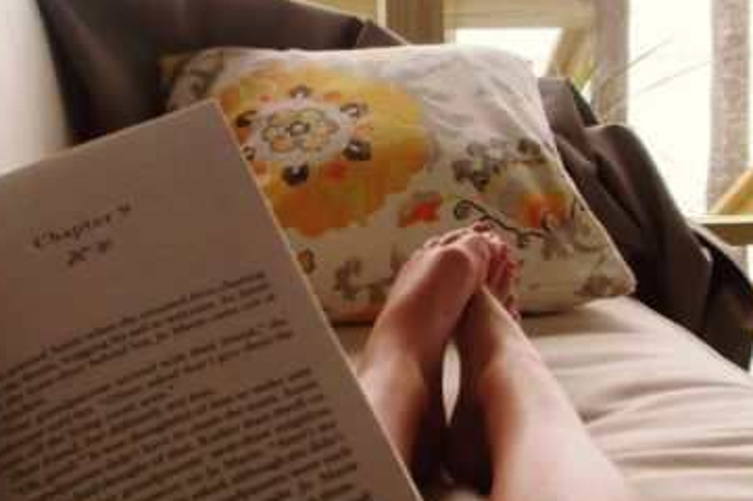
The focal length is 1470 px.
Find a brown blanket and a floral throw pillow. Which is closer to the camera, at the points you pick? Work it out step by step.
Brown blanket: pixel (226, 11), depth: about 135.7 cm
Floral throw pillow: pixel (405, 163), depth: about 115.7 cm
Comparison: 115.7 < 135.7
Closer to the camera: floral throw pillow
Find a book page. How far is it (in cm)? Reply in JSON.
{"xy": [163, 424], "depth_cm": 51.5}
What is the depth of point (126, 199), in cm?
55.0
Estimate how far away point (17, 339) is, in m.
0.532
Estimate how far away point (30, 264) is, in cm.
54.0
